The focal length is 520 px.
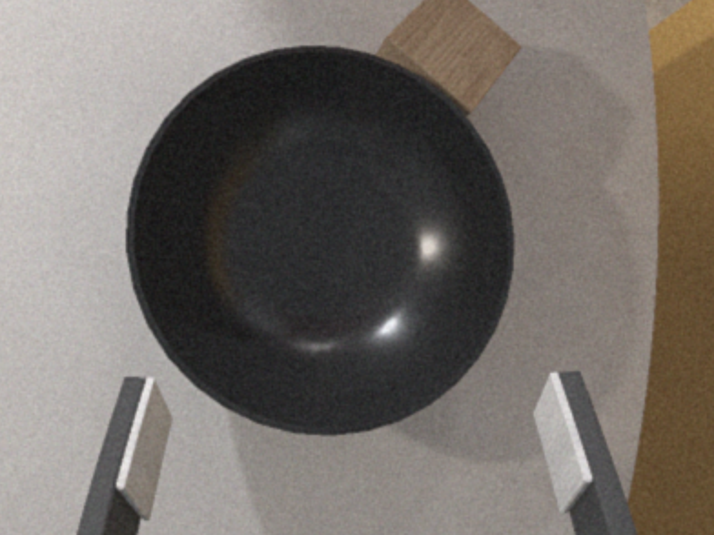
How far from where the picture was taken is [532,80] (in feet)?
0.955

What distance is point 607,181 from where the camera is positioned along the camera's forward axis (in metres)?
0.297

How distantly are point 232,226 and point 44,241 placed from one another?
0.092 m

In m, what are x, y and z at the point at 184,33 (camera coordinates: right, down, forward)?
(-0.090, -0.119, 0.242)

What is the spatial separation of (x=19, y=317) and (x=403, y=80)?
0.207m

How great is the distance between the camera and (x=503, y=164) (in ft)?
0.914

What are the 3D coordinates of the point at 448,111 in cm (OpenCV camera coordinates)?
(4.0, -6.7, 21.8)

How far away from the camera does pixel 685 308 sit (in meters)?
0.582

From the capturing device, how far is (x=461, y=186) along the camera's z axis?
23.3 cm

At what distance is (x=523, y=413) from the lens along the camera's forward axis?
0.266 m

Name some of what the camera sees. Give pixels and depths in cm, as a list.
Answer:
- block (450, 46): 22.1 cm
- bowl (319, 241): 24.4 cm

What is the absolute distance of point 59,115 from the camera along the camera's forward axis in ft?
0.728

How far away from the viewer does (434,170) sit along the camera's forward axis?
239 millimetres
